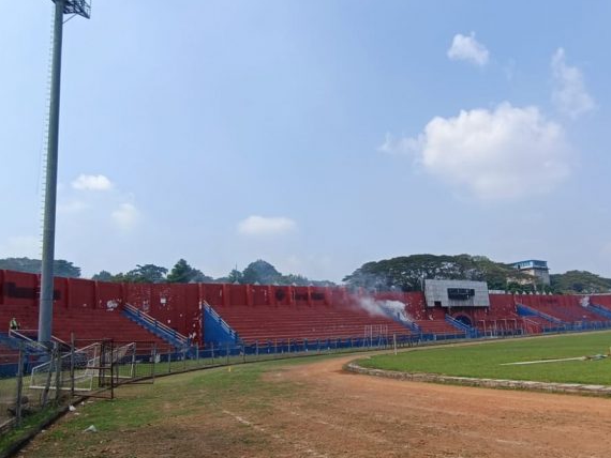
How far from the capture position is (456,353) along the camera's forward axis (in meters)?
27.4

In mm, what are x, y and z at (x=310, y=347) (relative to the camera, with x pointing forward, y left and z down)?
(40165, -427, 9273)

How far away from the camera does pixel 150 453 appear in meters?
6.99

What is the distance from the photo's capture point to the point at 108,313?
3837cm

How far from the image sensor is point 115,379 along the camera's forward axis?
18.4 metres

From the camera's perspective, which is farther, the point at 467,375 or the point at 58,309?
the point at 58,309

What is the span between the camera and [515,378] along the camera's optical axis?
42.0 ft

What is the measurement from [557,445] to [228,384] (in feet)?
37.7

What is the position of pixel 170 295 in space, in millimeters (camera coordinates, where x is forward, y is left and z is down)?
(43536, 11000, 5683)

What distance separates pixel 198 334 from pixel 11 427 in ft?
114

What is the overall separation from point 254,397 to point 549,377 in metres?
7.36

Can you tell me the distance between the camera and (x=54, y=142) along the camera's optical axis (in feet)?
78.2

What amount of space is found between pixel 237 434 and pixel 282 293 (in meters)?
44.8

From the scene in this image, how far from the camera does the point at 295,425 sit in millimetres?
8517

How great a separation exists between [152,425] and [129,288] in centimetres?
3368

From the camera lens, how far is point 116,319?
3707cm

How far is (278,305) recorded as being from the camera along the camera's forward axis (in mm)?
51381

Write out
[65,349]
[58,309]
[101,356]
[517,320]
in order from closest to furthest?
1. [101,356]
2. [65,349]
3. [58,309]
4. [517,320]

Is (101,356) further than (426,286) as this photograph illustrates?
No

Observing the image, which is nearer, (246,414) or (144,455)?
(144,455)

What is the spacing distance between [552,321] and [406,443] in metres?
74.2

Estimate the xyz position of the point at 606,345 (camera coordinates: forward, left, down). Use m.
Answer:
(29.17, -17.23, 6.74)

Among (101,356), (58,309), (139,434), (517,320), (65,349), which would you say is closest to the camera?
(139,434)
